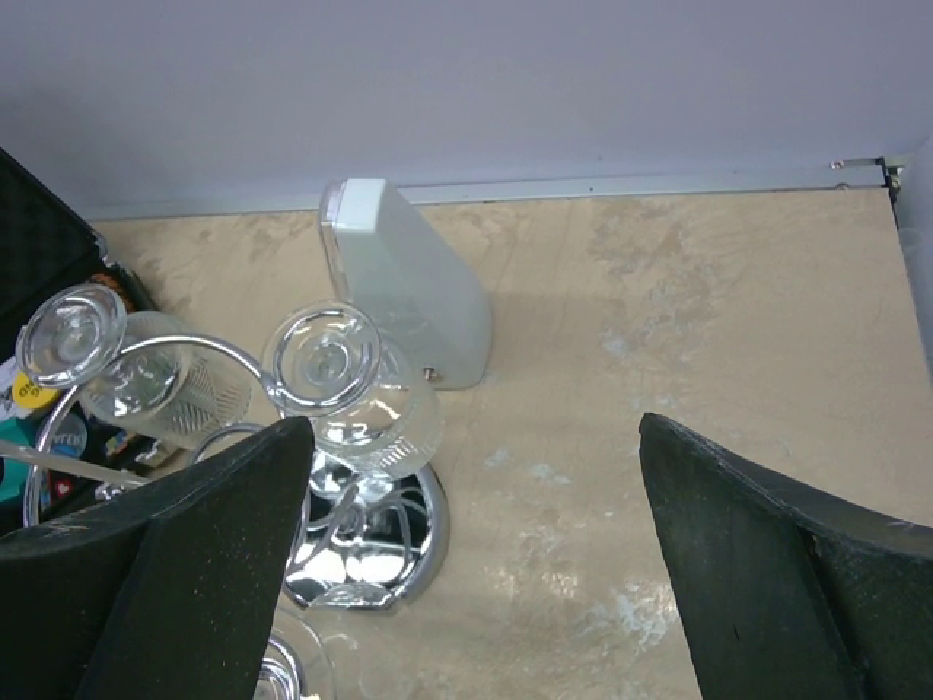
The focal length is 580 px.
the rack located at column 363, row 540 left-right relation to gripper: left
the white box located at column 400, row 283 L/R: left
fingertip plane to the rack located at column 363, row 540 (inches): 3.5
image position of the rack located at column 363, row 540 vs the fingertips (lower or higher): lower
